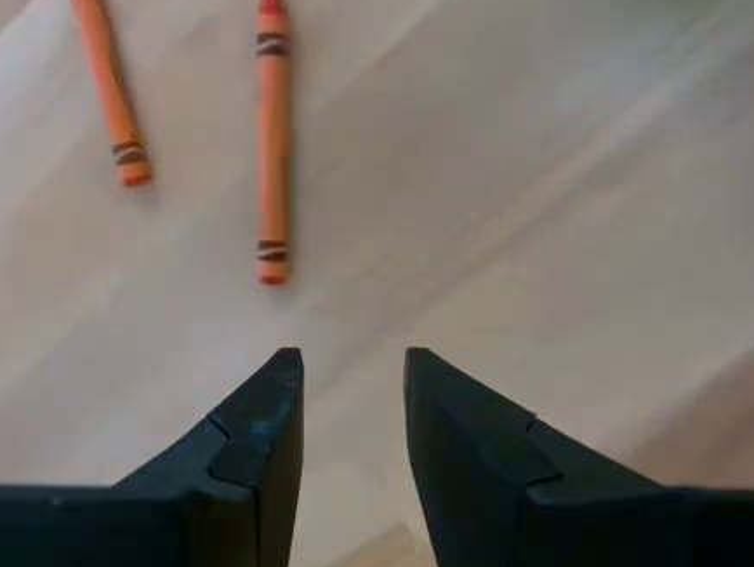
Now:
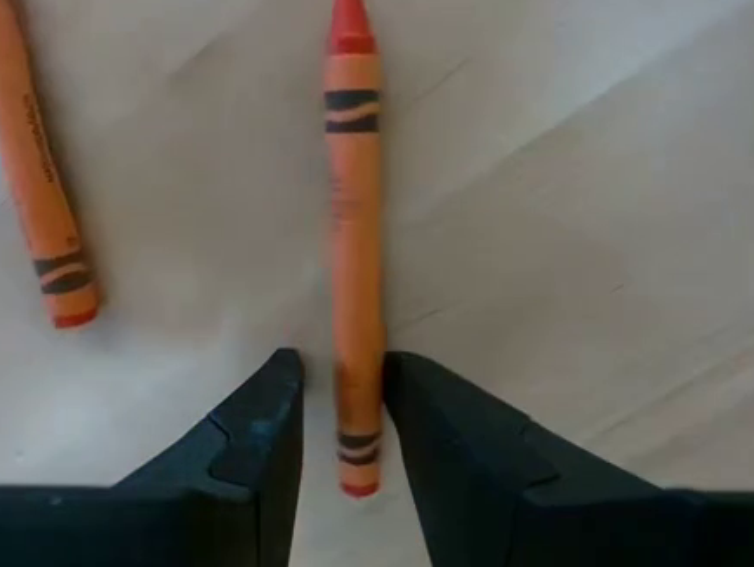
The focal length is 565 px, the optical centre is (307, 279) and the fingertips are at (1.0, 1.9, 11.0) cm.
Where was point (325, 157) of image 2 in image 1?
[256, 70]
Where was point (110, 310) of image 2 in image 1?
[155, 181]
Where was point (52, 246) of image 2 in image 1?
[123, 136]
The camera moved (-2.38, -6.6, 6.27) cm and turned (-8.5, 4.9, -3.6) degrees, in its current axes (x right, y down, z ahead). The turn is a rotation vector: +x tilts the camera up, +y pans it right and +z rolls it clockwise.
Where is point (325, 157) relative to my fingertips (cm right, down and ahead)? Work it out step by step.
In image 1: (256, 70)
Lens distortion: small
With the camera's turn undone = (256, 70) rotated by (8.5, -4.9, 3.6) degrees = (218, -39)
Disparity in y = -39 - 157 = -196 px
Pixels from centre = -39 - 279 = -318 px
Depth = (focal length · move down - pixels from centre · move ahead) / disparity = (565 · (-6.6) - (-318) · 6.27) / (-196) = (-3729 - (-1993.86)) / (-196) = -1735.14 / (-196) = 8.9 cm
Right of the camera = (x - centre x) · depth / focal length = (325 - 307) · 8.9 / 565 = 0.3 cm
Down from the camera = (y - centre y) · depth / focal length = (157 - 279) · 8.9 / 565 = -1.9 cm
From the fingertips = (right, down, depth) - fingertips = (0.3, -1.9, 8.9) - (1.0, 1.9, 11.0) = (-0.7, -3.8, -2.1) cm
If I closed now, would that point be between the fingertips? no
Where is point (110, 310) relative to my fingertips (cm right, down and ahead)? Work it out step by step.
In image 1: (155, 181)
Lens distortion: small
With the camera's turn undone = (155, 181) rotated by (8.5, -4.9, 3.6) degrees = (104, 76)
Disparity in y = 76 - 310 = -234 px
Pixels from centre = 76 - 279 = -203 px
Depth = (focal length · move down - pixels from centre · move ahead) / disparity = (565 · (-6.6) - (-203) · 6.27) / (-234) = (-3729 - (-1272.81)) / (-234) = -2456.19 / (-234) = 10.5 cm
Right of the camera = (x - centre x) · depth / focal length = (110 - 307) · 10.5 / 565 = -3.7 cm
Down from the camera = (y - centre y) · depth / focal length = (310 - 279) · 10.5 / 565 = 0.6 cm
From the fingertips = (right, down, depth) - fingertips = (-3.7, 0.6, 10.5) - (1.0, 1.9, 11.0) = (-4.7, -1.3, -0.5) cm
If I closed now, would that point be between the fingertips? maybe
